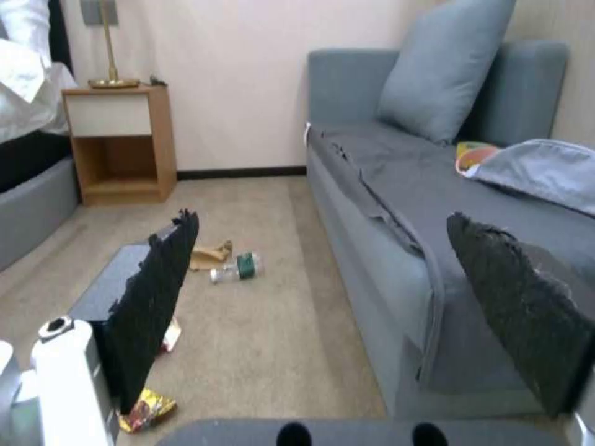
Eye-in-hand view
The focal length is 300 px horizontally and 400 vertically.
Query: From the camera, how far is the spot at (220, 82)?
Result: 5.9 feet
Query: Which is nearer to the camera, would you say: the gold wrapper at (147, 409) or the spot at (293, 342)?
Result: the gold wrapper at (147, 409)
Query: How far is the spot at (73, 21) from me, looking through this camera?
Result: 5.3 feet
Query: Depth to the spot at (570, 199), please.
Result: 2.1 feet
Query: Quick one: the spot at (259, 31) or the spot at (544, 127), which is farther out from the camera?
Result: the spot at (259, 31)
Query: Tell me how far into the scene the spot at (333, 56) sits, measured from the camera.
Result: 5.5 feet
